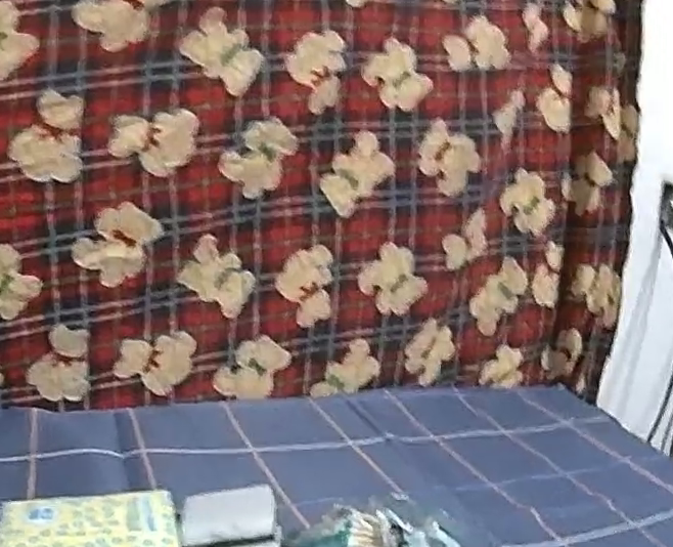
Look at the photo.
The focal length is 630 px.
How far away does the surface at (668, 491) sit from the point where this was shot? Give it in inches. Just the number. 20.0
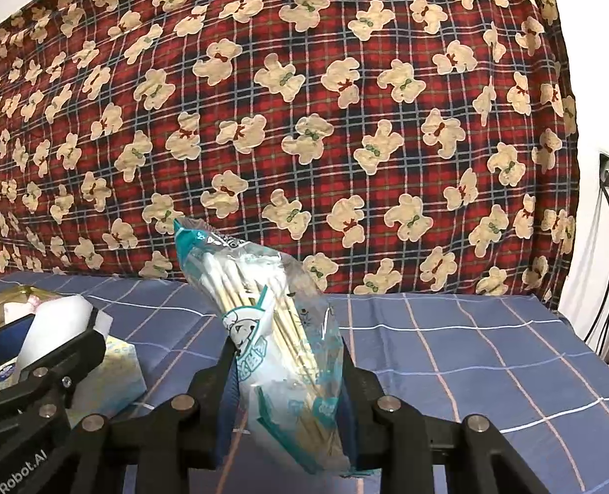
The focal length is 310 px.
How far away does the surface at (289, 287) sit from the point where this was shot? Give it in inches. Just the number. 4.2
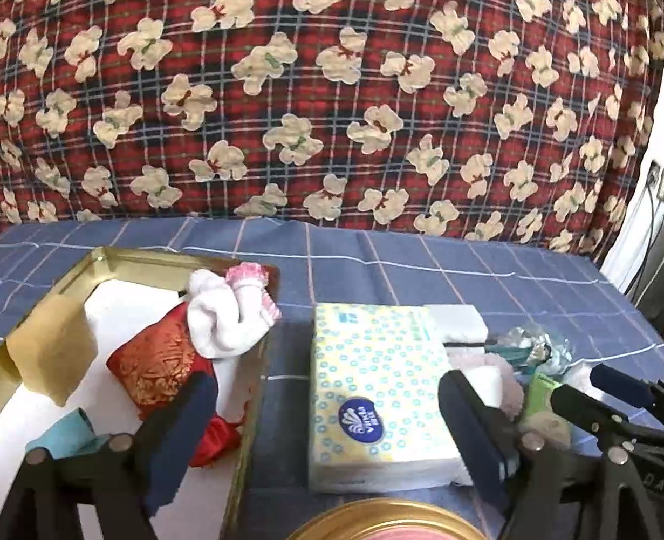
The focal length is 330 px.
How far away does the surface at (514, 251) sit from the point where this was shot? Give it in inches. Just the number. 20.7
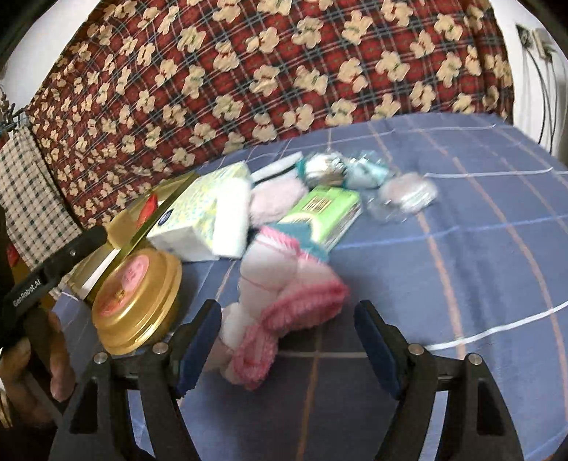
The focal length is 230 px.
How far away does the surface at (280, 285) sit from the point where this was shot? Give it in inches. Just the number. 4.2
